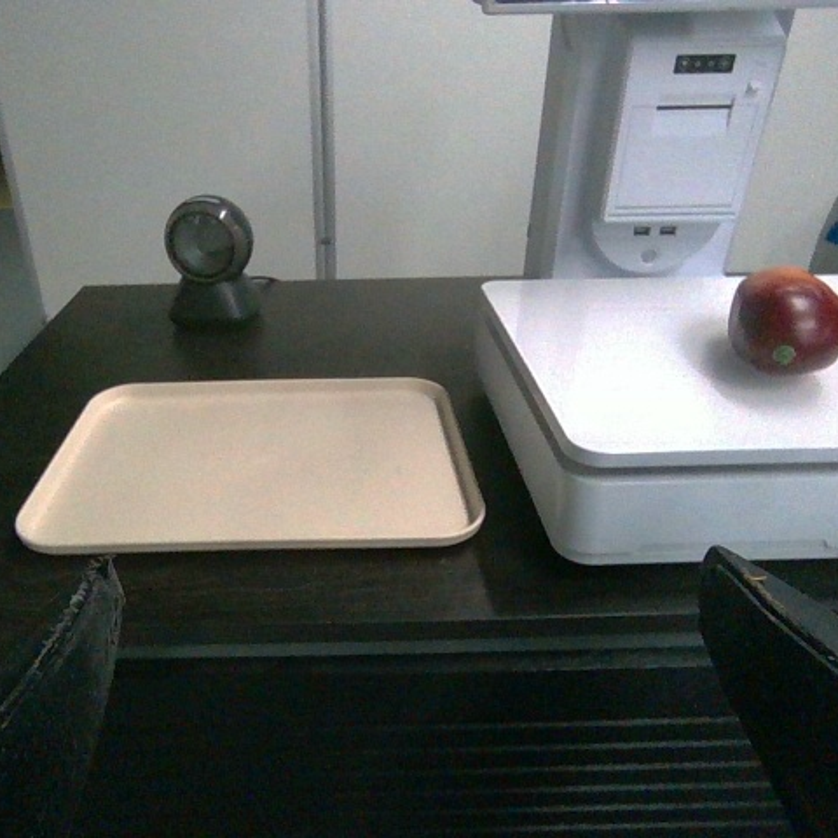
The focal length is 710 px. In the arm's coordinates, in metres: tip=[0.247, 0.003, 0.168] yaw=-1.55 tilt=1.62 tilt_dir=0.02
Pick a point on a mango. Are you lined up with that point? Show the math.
Mango: at (786, 320)
Going straight down, the gripper lands: below the image
Error right in the image ≈ 0.248 m
Error up in the image ≈ 0.307 m
Image right, in the arm's axes = (cos(yaw), sin(yaw)) = (cos(-1.55), sin(-1.55)) = (0.021, -1.000)
Image up, in the arm's axes = (-sin(yaw), cos(yaw)) = (1.000, 0.021)
Move = error right × image right + error up × image up = 0.248 × (0.021, -1.000) + 0.307 × (1.000, 0.021) = (0.312, -0.242) m
Target = tip + move = (0.247, 0.003) + (0.312, -0.242) = (0.559, -0.239) m
Distance to move = √(0.312² + (-0.242)²) = 0.395 m
Lined up (within 0.02 m)? 0.395 ≥ 0.02, so no
